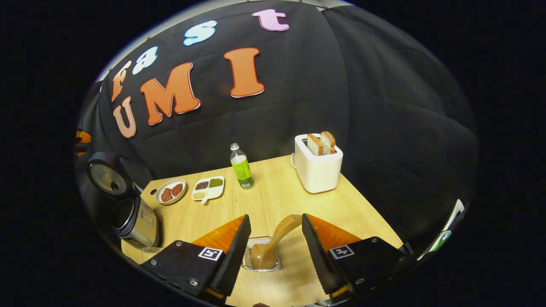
Prompt: Camera distance of the bottle at (241, 166)?
1. 318.3 centimeters
2. 88.9 centimeters
3. 47.0 centimeters
4. 168.2 centimeters
Response: 3

Prompt: How far from the camera would you say the surface at (183, 166) is?
1. 70.0 centimeters
2. 45.4 centimeters
Response: 1

Prompt: distance camera the surface at (169, 107)
1. 50.6 centimeters
2. 96.9 centimeters
3. 185.3 centimeters
Response: 1

Prompt: I want to know how far the plate at (170, 191) is from the camera.
1. 52.6 centimeters
2. 6.6 centimeters
3. 13.2 centimeters
4. 26.3 centimeters
Response: 1

